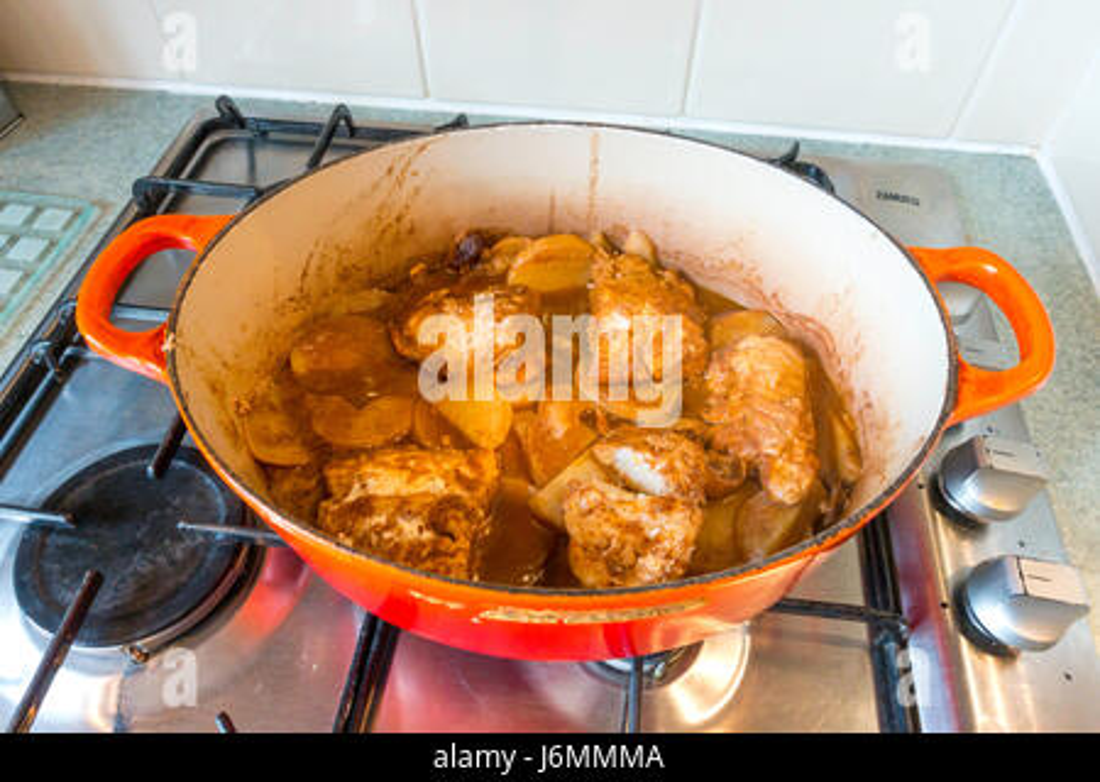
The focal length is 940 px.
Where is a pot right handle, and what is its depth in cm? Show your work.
Location: (1018, 316)
Opposite edges: (971, 248), (1018, 399)
Size in the image = sqrt((1018 - 971)^2 + (399 - 248)^2) = 158 px
Physical size: about 5.6 cm
Depth = focal length * physical size / size in the image = 940 * 5.6 / 158 = 33.3 cm
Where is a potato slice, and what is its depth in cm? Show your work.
Location: (343, 355)
Opposite edges: (292, 365), (392, 348)
Size in the image = sqrt((392 - 292)^2 + (365 - 348)^2) = 101 px
Physical size: about 4.5 cm
Depth = focal length * physical size / size in the image = 940 * 4.5 / 101 = 41.9 cm
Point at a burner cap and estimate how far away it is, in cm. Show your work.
Location: (133, 548)
Opposite edges: (15, 597), (240, 502)
Size in the image = sqrt((240 - 15)^2 + (597 - 502)^2) = 244 px
Physical size: about 9.6 cm
Depth = focal length * physical size / size in the image = 940 * 9.6 / 244 = 37.0 cm
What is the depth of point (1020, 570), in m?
0.340
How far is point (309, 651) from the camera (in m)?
0.356
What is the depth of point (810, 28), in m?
0.497
